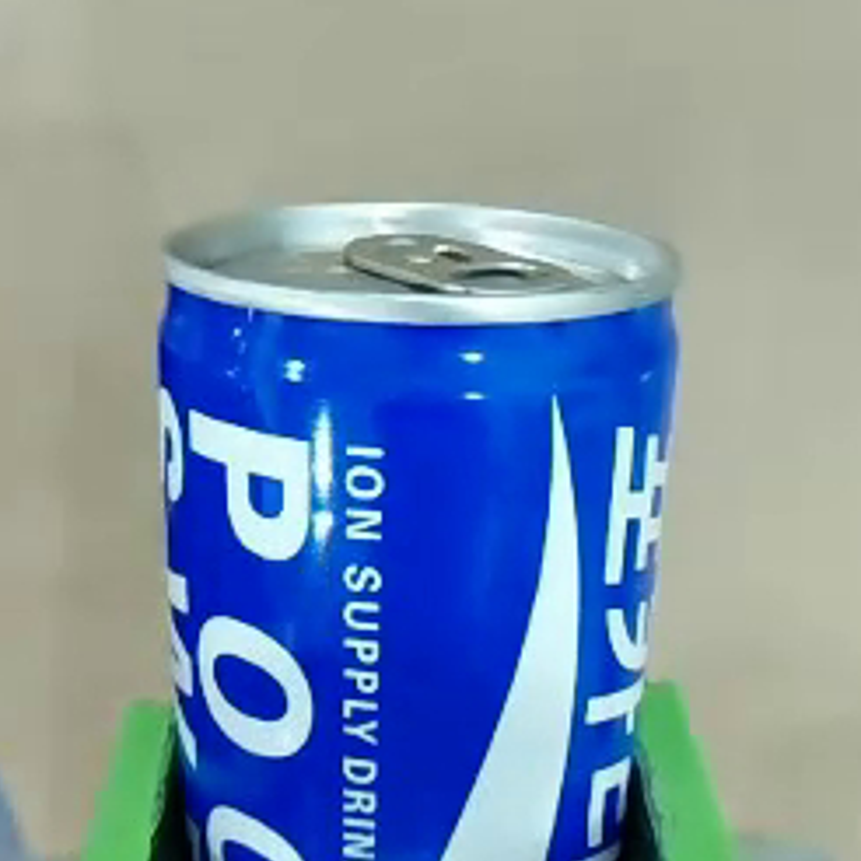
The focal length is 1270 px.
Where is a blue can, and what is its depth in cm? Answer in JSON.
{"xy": [414, 397], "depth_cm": 10.3}
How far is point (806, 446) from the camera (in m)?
0.38
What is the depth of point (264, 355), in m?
0.10
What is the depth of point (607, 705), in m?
0.12
